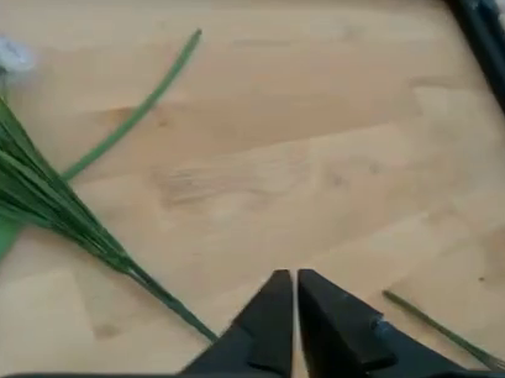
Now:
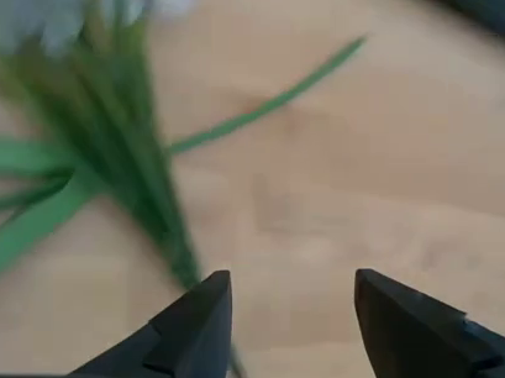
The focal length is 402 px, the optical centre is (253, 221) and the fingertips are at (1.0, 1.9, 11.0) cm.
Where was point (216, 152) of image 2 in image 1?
[107, 163]
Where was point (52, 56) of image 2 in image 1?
out of view
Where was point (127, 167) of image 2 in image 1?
[36, 198]
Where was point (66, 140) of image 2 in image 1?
out of view
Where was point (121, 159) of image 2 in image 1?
[26, 192]
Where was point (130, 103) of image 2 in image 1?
[16, 151]
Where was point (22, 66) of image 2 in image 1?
out of view
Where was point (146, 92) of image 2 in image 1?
[25, 137]
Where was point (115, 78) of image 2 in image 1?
out of view
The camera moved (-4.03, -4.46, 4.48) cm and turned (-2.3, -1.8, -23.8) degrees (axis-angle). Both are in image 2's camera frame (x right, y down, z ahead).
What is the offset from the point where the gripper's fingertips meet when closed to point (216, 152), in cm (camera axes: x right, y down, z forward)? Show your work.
Same point in image 1: (107, 163)
Lens distortion: small
Without the rotation = (107, 163) rotated by (2.3, 1.8, 23.8) degrees = (158, 96)
Disparity in x = 158 - 216 = -58 px
Pixels from centre = 158 - 253 = -95 px
Depth = (focal length · move right - pixels from centre · move ahead) / disparity = (402 · (-4.03) - (-95) · 4.48) / (-58) = (-1620.06 - (-425.6)) / (-58) = -1194.46 / (-58) = 20.6 cm
Right of the camera = (x - centre x) · depth / focal length = (216 - 253) · 20.6 / 402 = -1.9 cm
Down from the camera = (y - centre y) · depth / focal length = (152 - 221) · 20.6 / 402 = -3.5 cm
From the fingertips = (right, down, depth) - fingertips = (-1.9, -3.5, 20.6) - (1.0, 1.9, 11.0) = (-2.9, -5.4, 9.6) cm
Between the fingers? no
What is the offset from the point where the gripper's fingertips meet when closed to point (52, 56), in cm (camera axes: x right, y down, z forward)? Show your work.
Same point in image 1: out of view, so can't triangulate
Depth by eye ≈ 15.6 cm
Right of the camera = (x - centre x) · depth / focal length = (52 - 253) · 15.6 / 402 = -7.8 cm
Down from the camera = (y - centre y) · depth / focal length = (56 - 221) · 15.6 / 402 = -6.4 cm
From the fingertips = (right, down, depth) - fingertips = (-7.8, -6.4, 15.6) - (1.0, 1.9, 11.0) = (-8.8, -8.3, 4.6) cm
Between the fingers? no
